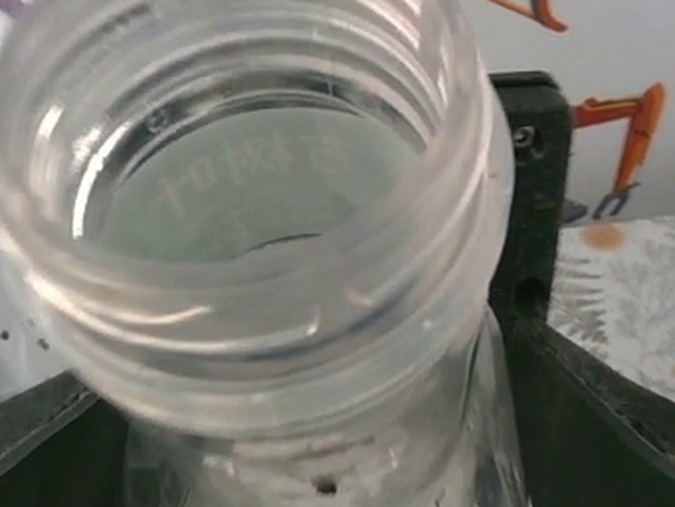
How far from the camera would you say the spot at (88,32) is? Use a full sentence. The camera sees the spot at (88,32) at a depth of 10.2 centimeters.
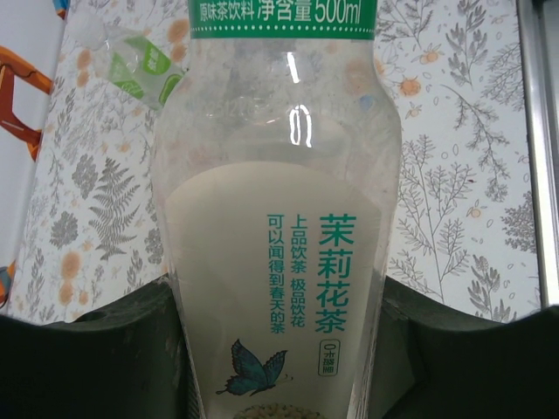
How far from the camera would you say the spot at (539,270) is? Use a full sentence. The camera sees the spot at (539,270) at a depth of 28.6 centimeters.
